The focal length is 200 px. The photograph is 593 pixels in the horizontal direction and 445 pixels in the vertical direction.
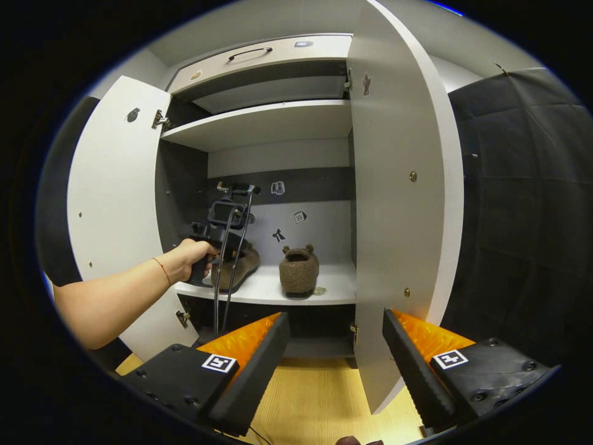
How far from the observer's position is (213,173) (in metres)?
0.678

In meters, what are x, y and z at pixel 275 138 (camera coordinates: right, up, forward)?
(-0.077, 0.307, 0.590)

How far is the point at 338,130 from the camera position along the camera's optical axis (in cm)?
51.3

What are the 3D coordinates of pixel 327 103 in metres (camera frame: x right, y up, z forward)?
(0.051, 0.282, 0.339)

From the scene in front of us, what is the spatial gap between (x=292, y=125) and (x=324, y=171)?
0.210 m

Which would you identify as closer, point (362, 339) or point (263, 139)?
point (362, 339)

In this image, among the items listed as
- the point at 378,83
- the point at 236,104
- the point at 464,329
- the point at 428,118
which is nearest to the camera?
the point at 428,118

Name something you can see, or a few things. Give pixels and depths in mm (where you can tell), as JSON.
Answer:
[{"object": "shoe cabinet", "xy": [267, 123], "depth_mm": 443}, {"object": "plain white wall", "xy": [459, 74]}, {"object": "pale yellow wooden floor", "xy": [318, 408]}, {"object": "black quilted cloth wall", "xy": [528, 204]}]

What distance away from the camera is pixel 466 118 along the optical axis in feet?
2.121

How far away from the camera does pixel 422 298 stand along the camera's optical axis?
0.103 m

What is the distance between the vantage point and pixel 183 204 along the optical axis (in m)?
0.543

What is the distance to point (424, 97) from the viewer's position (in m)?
0.080

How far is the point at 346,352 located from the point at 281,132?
27.77 inches

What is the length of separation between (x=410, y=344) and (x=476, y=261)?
105.0 cm

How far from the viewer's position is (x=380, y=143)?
7.16 inches

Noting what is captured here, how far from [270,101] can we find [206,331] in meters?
0.898

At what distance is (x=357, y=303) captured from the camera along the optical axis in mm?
349

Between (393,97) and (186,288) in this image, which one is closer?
(393,97)
